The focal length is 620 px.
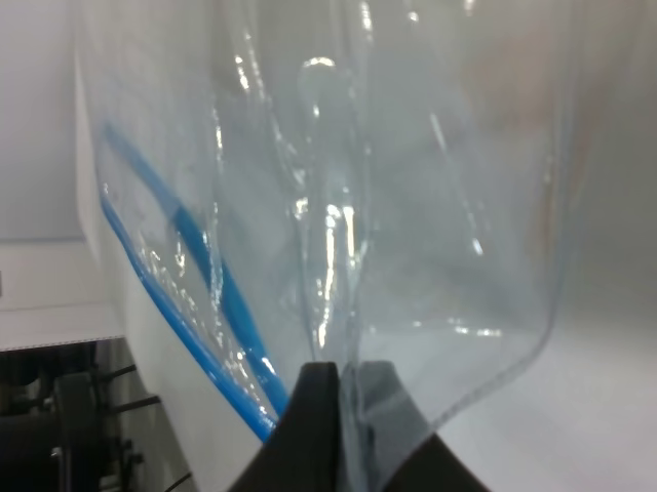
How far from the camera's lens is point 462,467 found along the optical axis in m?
0.084

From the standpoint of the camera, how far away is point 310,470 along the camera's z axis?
0.080 m

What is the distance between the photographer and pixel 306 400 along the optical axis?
0.322 ft

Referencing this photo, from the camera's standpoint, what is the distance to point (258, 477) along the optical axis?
0.079 metres

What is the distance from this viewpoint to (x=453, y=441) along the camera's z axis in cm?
16.7

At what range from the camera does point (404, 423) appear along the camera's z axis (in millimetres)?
93

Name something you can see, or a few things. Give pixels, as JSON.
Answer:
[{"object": "strip", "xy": [184, 330]}]

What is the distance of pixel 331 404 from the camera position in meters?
0.098
